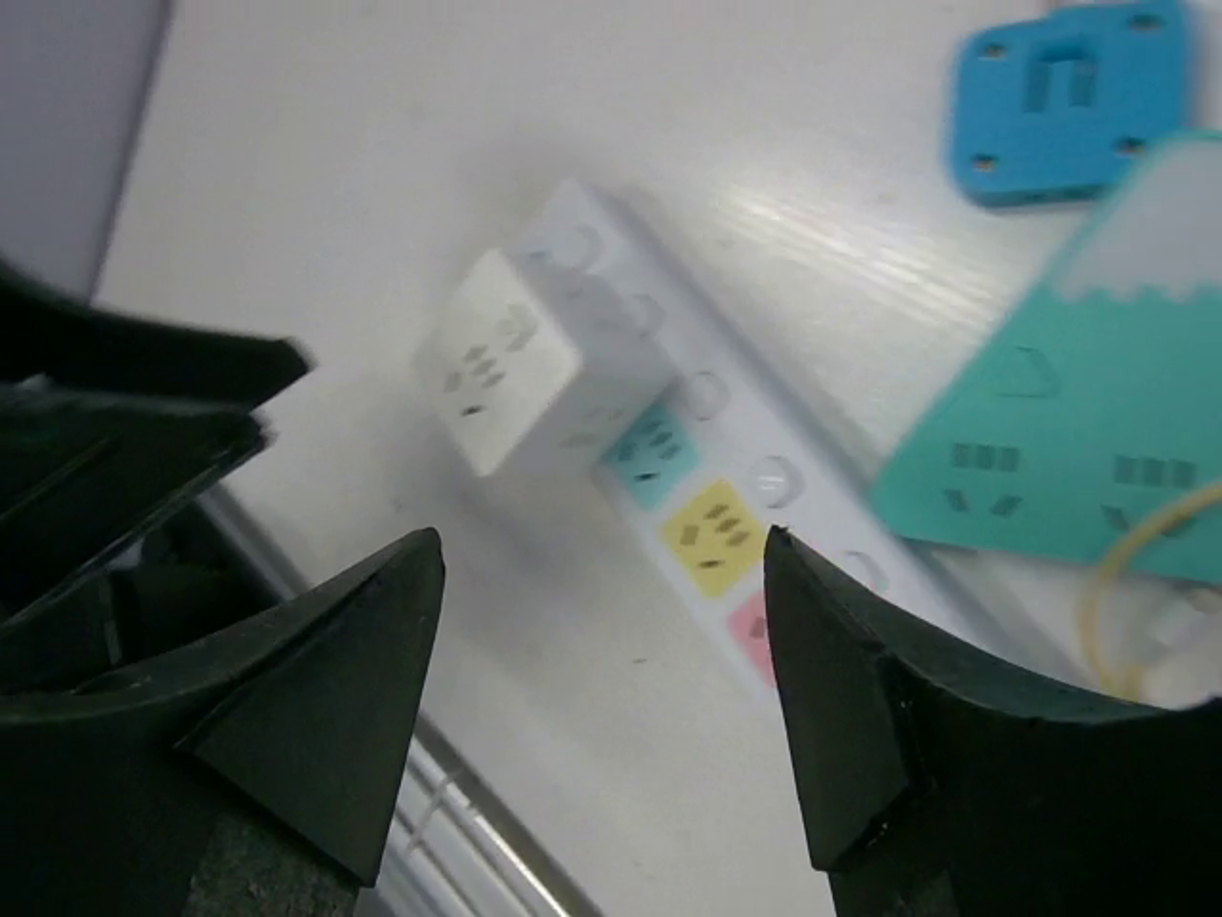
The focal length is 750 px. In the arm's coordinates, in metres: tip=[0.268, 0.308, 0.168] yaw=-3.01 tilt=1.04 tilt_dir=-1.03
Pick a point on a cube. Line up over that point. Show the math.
Cube: pixel (506, 363)
Going straight down, the gripper lands at: (820, 522)
Offset right in the image ≈ -0.085 m
Offset up in the image ≈ 0.053 m
Image right, in the arm's axes = (cos(yaw), sin(yaw)) = (cos(-3.01), sin(-3.01)) = (-0.991, -0.131)
Image up, in the arm's axes = (-sin(yaw), cos(yaw)) = (0.131, -0.991)
Move = offset right · image right + offset up · image up = -0.085 · (-0.991, -0.131) + 0.053 · (0.131, -0.991) = (0.091, -0.041) m
Target = tip + move = (0.268, 0.308) + (0.091, -0.041) = (0.359, 0.267) m
Distance to move = √(0.091² + (-0.041)²) = 0.100 m
Lined up before the move (within 0.02 m)? 0.100 ≥ 0.02, so no
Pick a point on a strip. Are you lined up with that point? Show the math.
Strip: pixel (764, 507)
Going straight down, the gripper lands at: (820, 522)
Offset right in the image ≈ -0.021 m
Offset up in the image ≈ 0.005 m
Image right, in the arm's axes = (cos(yaw), sin(yaw)) = (cos(-3.01), sin(-3.01)) = (-0.991, -0.131)
Image up, in the arm's axes = (-sin(yaw), cos(yaw)) = (0.131, -0.991)
Move = offset right · image right + offset up · image up = -0.021 · (-0.991, -0.131) + 0.005 · (0.131, -0.991) = (0.021, -0.002) m
Target = tip + move = (0.268, 0.308) + (0.021, -0.002) = (0.289, 0.306) m
Distance to move = √(0.021² + (-0.002)²) = 0.021 m
Lined up (within 0.02 m)? 0.021 ≥ 0.02, so no
